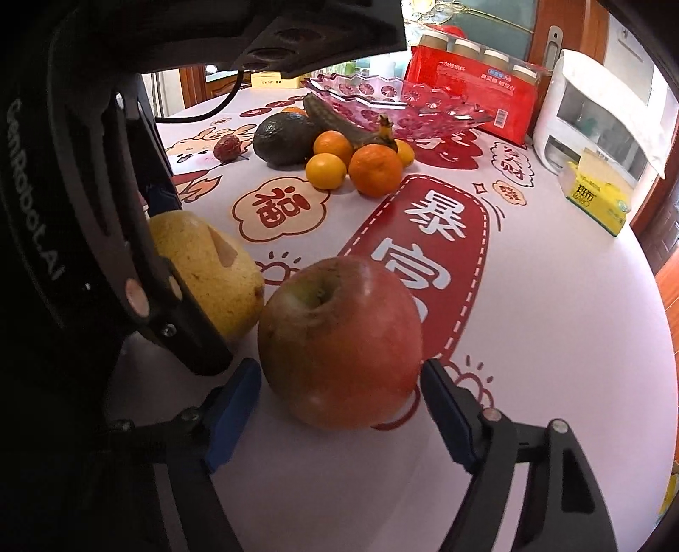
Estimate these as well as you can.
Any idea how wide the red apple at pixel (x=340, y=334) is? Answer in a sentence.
In reality, the red apple at pixel (x=340, y=334) is 2.2 inches wide.
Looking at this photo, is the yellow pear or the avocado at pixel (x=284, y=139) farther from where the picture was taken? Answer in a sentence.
Ranking the yellow pear and the avocado at pixel (x=284, y=139) by depth, the farther comes out as the avocado.
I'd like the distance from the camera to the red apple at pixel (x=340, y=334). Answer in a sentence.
The distance from the camera to the red apple at pixel (x=340, y=334) is 3.0 inches.
